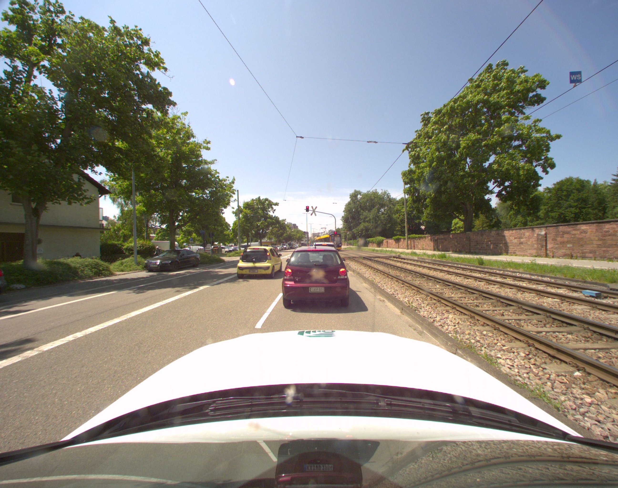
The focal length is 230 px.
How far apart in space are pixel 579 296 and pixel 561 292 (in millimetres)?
518

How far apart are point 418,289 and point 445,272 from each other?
17.3ft

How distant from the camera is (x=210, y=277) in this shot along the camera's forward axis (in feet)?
36.4

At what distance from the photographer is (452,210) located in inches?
918

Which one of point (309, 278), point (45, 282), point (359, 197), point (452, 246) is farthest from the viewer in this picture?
point (359, 197)

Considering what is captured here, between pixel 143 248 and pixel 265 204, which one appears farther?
pixel 265 204

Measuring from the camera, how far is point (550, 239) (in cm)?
1444

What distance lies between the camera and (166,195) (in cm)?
2234

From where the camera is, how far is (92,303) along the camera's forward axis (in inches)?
259

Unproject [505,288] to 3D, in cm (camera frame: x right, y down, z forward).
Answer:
(623, 147, 751)

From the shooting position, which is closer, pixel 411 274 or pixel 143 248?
pixel 411 274

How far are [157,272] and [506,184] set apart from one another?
3040 centimetres

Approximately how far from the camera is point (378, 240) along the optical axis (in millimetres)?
54157

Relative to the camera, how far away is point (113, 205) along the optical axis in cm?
2691

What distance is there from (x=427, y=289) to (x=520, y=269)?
6.45m

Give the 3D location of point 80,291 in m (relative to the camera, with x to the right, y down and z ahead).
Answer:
(-9.17, 1.89, 9.10)

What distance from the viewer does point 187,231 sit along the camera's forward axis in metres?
35.7

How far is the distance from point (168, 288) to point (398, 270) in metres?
11.0

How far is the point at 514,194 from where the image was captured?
67.0 feet

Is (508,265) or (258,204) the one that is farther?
(258,204)

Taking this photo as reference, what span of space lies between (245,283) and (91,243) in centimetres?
1951

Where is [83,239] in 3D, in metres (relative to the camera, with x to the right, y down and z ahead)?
(-18.95, -0.25, 19.05)

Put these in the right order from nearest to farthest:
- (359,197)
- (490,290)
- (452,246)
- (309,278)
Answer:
1. (309,278)
2. (490,290)
3. (452,246)
4. (359,197)
